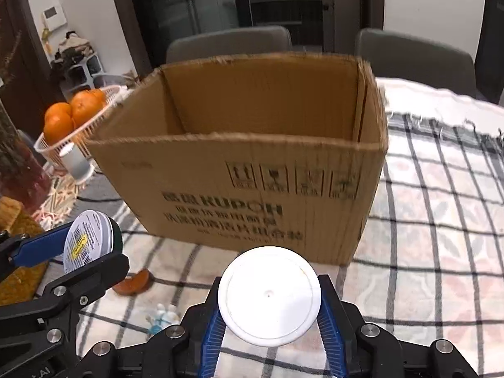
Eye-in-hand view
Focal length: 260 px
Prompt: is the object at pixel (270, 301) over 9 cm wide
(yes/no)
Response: no

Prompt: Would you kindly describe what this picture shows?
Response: Black gripper arms, one holding a round white object, are in front of an open cardboard box on a table, with a basket of orange fruit behind and chairs in the background.

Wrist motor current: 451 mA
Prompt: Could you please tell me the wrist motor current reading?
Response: The wrist motor current is 451 mA.

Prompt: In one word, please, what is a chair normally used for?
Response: Sitting

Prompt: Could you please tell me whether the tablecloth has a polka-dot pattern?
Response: No, it's checked.

